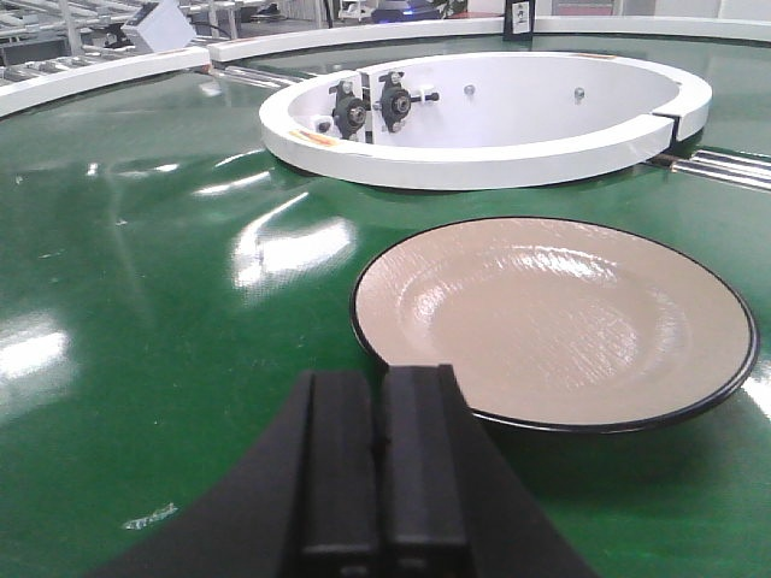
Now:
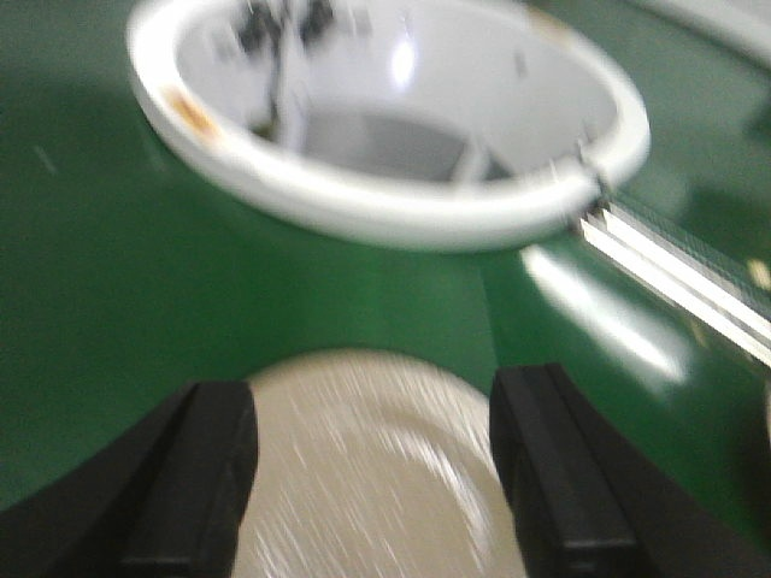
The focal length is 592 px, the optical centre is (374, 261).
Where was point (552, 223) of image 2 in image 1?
[639, 153]
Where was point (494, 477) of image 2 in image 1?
[630, 269]
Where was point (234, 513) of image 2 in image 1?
on the gripper
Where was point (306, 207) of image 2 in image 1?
[416, 168]
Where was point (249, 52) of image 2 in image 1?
[346, 132]
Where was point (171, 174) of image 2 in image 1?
[303, 180]
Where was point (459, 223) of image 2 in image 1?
[551, 155]
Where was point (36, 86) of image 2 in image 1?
[193, 156]
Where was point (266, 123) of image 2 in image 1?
hidden
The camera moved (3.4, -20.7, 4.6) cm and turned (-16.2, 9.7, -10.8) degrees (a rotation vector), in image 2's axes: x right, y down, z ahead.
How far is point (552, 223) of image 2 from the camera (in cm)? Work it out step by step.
Match in image 1: (639, 153)
Lens distortion: small
Corrected for the turn = (639, 153) rotated by (16.2, -9.7, 10.8) degrees = (574, 25)
Shift in y = 25 - 223 = -198 px
Pixels from centre = 25 - 261 = -236 px
Depth = (focal length * move down - pixels from centre * move ahead) / shift = (592 * (-20.7) - (-236) * 4.6) / (-198) = (-12254.4 - (-1085.6)) / (-198) = -11168.8 / (-198) = 56.4 cm
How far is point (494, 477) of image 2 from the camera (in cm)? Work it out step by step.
Match in image 1: (630, 269)
Lens distortion: small
Corrected for the turn = (630, 269) rotated by (16.2, -9.7, 10.8) degrees = (533, 141)
Shift in y = 141 - 477 = -336 px
Pixels from centre = 141 - 261 = -120 px
Depth = (focal length * move down - pixels from centre * move ahead) / shift = (592 * (-20.7) - (-120) * 4.6) / (-336) = (-12254.4 - (-552)) / (-336) = -11702.4 / (-336) = 34.8 cm
